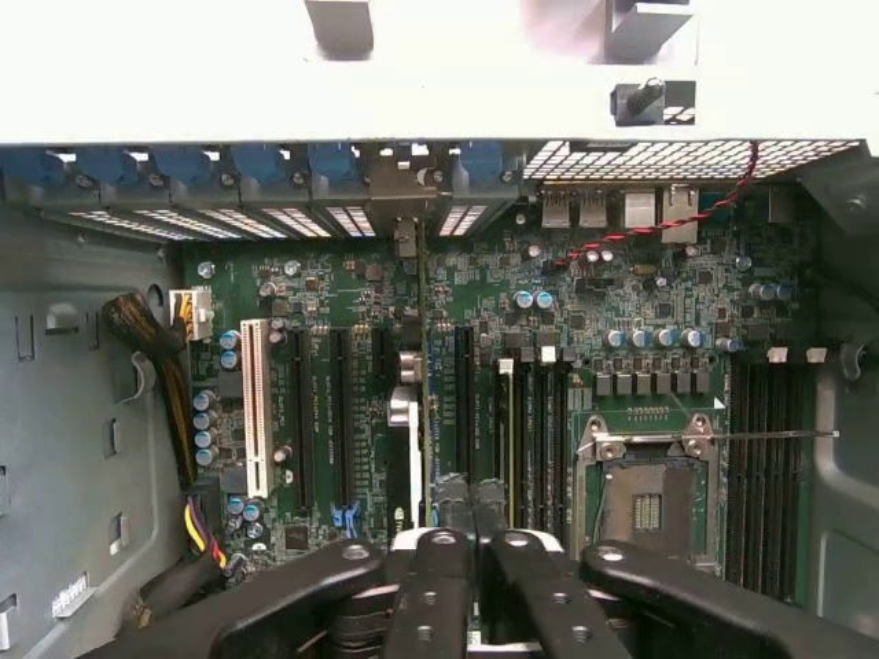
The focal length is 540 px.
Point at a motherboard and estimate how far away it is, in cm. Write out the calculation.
Position in the image: (374, 374)
Edge pixels: (195, 407), (729, 382)
Span in the image = √((729 - 195)² + (407 - 382)²) = 535 px
Physical span ≈ 27.1 cm
Depth = focal length · physical span / span in the image = 540 · 27.1 / 535 = 27.4 cm
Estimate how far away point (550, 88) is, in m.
0.12
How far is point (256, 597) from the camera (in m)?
0.09
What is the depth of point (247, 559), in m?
0.27
